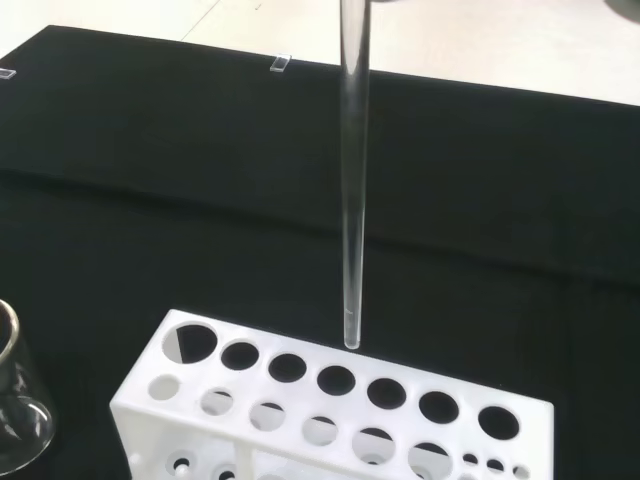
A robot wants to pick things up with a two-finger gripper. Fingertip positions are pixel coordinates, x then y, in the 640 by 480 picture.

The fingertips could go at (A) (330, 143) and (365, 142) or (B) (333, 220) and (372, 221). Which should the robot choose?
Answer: B

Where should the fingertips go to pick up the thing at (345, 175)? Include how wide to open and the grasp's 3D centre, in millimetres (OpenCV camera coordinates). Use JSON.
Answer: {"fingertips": [[331, 220], [373, 222]], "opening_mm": 39, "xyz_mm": [28, -18, 573]}

